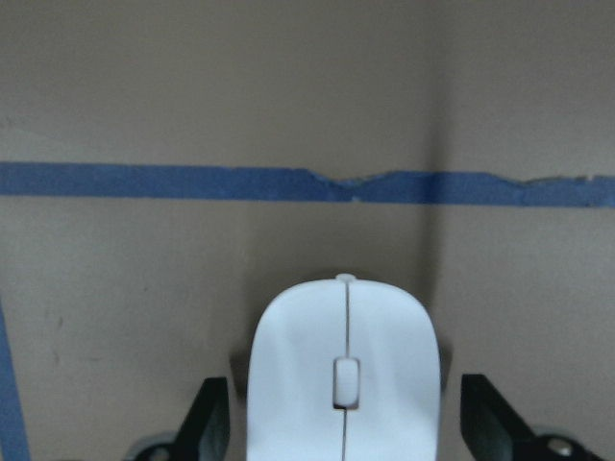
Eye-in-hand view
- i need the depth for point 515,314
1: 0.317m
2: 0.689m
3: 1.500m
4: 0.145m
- 4
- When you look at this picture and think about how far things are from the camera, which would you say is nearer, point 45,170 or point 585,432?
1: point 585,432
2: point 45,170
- 2
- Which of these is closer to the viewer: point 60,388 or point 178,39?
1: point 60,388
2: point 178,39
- 2
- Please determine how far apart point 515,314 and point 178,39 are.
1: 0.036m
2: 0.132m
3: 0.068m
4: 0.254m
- 2
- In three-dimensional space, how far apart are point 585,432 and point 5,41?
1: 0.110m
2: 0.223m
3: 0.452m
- 2
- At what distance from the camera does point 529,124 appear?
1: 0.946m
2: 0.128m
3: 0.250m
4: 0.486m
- 2
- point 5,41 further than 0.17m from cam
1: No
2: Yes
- 1
